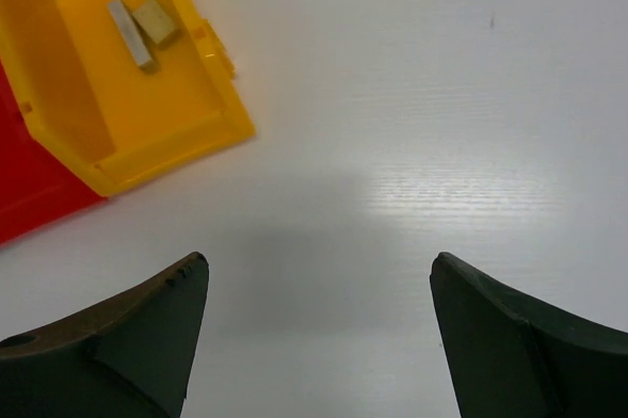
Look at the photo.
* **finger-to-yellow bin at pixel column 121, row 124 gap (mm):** 255
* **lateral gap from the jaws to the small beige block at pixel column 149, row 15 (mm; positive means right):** -129
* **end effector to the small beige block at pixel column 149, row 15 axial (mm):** 234
